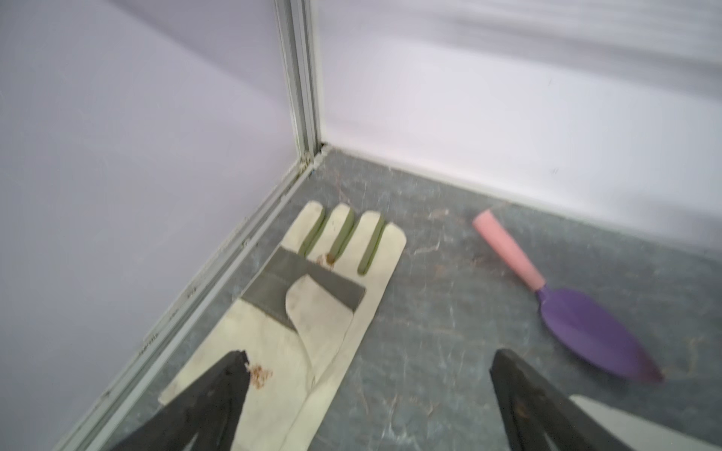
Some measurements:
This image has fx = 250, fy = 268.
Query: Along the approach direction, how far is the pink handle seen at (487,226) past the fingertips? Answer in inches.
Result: 8.5
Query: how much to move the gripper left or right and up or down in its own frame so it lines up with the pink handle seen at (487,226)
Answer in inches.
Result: right 6.0, down 2.3
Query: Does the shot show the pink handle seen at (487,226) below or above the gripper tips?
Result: above
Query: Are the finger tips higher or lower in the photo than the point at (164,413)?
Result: higher
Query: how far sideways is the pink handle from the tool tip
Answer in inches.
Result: right 6.0
